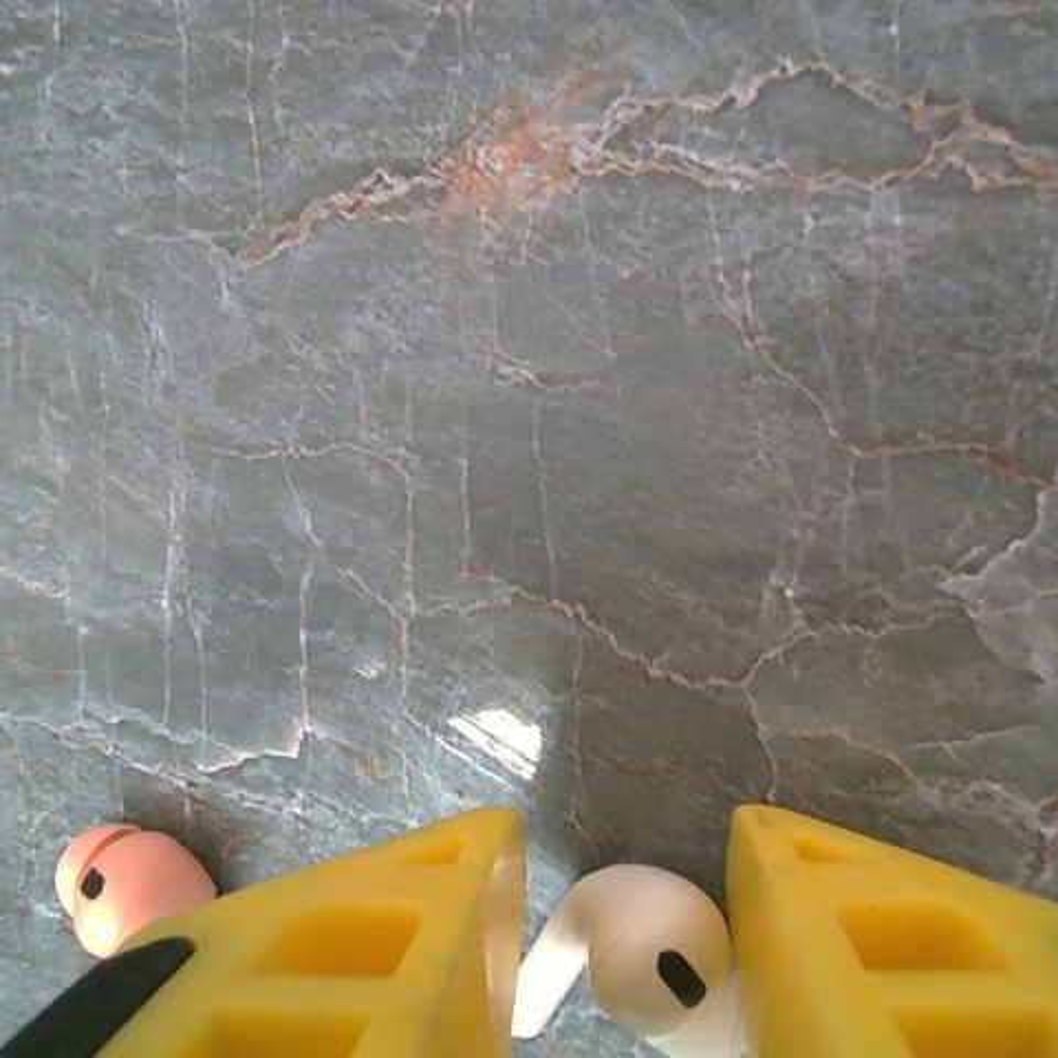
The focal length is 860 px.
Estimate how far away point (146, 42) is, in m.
0.100
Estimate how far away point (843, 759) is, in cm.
8.8
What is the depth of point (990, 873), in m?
0.085
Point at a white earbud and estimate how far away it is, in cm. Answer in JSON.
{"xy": [651, 944], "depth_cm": 8.8}
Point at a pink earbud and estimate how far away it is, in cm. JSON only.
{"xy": [122, 878], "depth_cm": 10.7}
